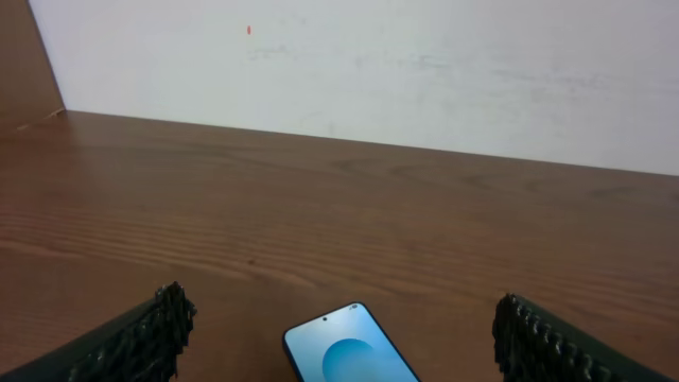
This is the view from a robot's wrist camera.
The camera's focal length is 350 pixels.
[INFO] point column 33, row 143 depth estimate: 51.4cm
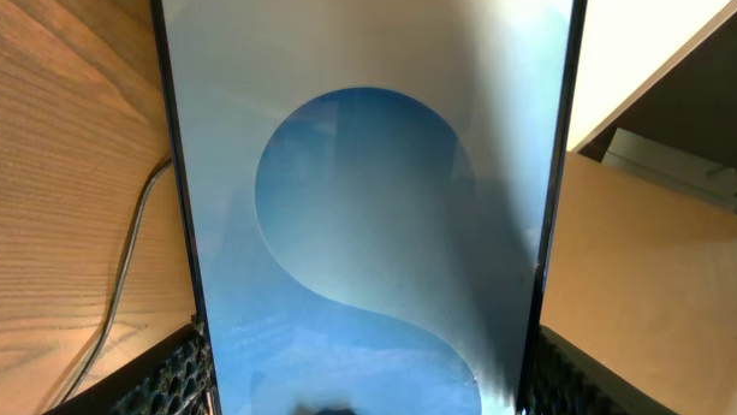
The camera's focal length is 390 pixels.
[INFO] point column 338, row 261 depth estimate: 8.4cm
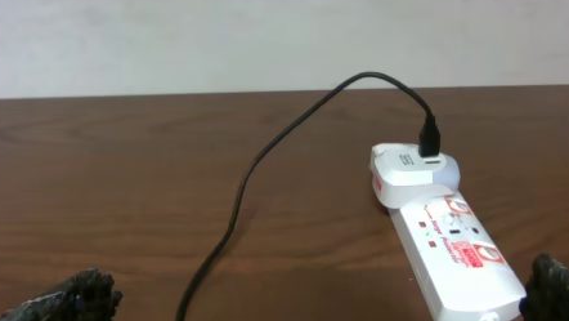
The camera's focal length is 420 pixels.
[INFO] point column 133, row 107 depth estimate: 58.3cm
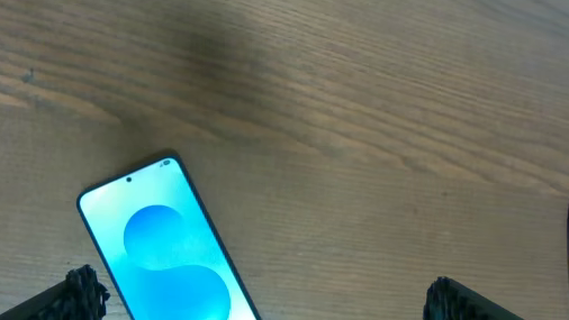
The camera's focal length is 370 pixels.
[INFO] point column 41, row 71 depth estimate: 25.3cm
